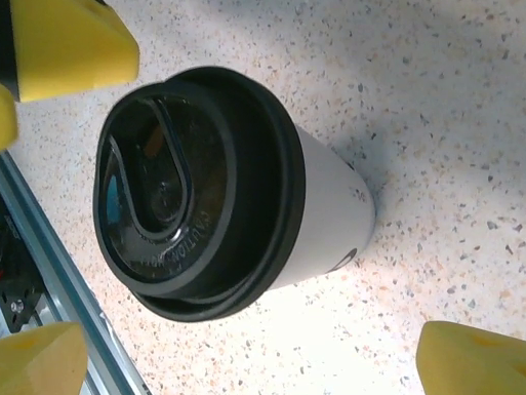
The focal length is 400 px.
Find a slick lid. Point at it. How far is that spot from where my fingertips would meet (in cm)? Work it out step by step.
Where the fingertips would meet: pixel (250, 342), depth ≈ 9.3 cm
Slick lid: pixel (192, 189), depth ≈ 12.0 cm
Forward = object depth - fingertip depth = 12.0 - 9.3 = 2.7 cm
Right of the fingertips ≈ -1.7 cm
Down from the fingertips ≈ -3.6 cm
Total distance = √(forward² + right² + down²) = √(2.7² + (-1.7)² + (-3.6)²) = 4.8 cm
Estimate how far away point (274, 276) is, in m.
0.121
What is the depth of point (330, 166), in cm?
15.7
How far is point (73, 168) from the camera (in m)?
0.399
